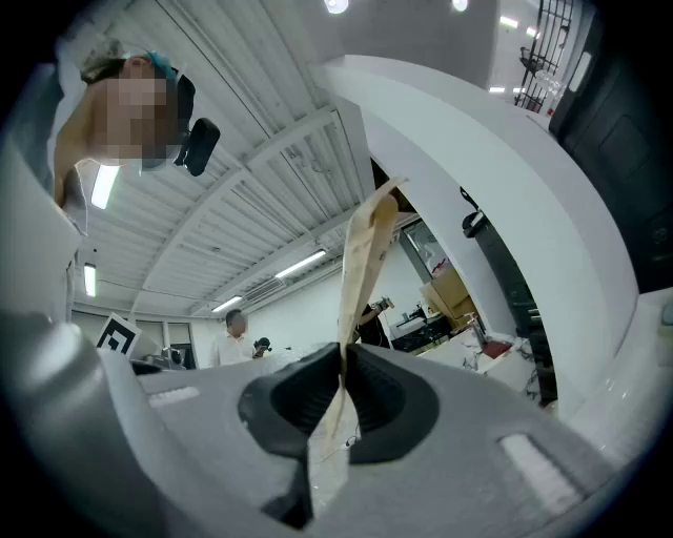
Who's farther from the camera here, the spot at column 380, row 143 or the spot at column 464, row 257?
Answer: Probably the spot at column 380, row 143.
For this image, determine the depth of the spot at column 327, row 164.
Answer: It's about 185 cm away.
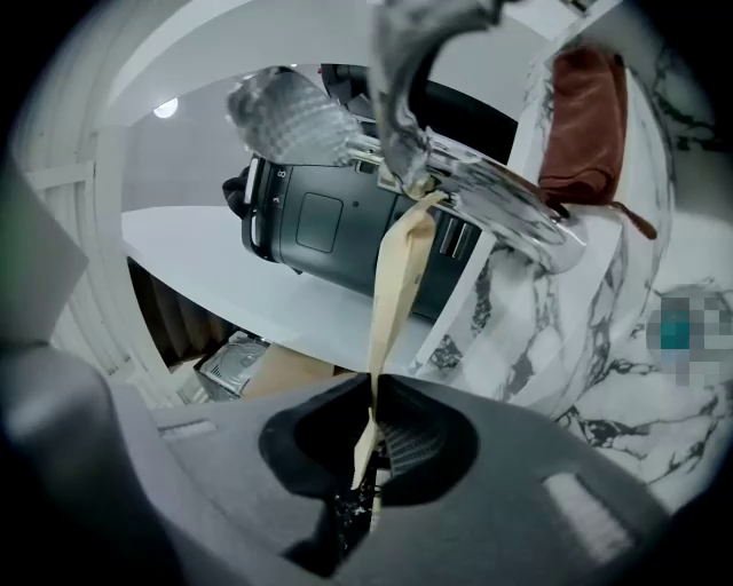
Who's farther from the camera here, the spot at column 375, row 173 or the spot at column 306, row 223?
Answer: Probably the spot at column 306, row 223.
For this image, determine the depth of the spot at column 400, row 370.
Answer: It's about 55 cm away.
